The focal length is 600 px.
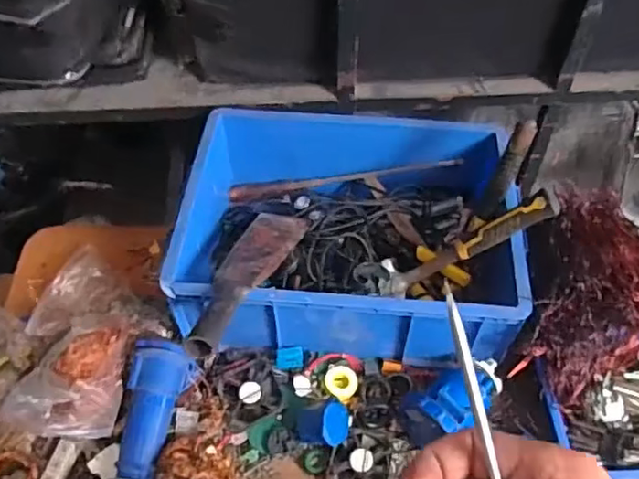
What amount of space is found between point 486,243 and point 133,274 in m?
0.575

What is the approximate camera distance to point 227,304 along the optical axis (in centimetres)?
72.0

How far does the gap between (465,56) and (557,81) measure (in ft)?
0.542

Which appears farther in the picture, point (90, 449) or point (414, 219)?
point (414, 219)

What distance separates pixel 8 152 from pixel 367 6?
50.33 inches

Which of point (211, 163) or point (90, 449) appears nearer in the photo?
point (90, 449)

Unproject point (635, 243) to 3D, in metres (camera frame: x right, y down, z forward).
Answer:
(0.423, 0.005, 0.789)

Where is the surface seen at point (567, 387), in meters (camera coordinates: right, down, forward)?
(0.329, 0.196, 0.786)

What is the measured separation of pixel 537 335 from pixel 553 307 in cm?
4.3

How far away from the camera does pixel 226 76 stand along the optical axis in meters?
0.984

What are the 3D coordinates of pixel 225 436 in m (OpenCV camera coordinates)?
(-0.132, 0.276, 0.854)

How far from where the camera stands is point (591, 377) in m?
0.795

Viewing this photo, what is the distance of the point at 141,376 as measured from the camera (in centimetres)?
81.3

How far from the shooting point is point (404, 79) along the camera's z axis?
1.023 meters

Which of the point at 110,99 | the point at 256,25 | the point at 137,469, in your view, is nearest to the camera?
the point at 137,469

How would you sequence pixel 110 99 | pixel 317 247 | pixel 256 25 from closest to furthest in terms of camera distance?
1. pixel 256 25
2. pixel 317 247
3. pixel 110 99

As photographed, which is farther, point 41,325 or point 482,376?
point 41,325

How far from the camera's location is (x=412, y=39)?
963 mm

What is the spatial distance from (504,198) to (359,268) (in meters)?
0.237

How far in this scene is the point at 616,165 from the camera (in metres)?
1.454

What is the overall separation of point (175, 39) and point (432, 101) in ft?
1.508

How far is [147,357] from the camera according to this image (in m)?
0.821

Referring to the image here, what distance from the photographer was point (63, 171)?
5.950ft
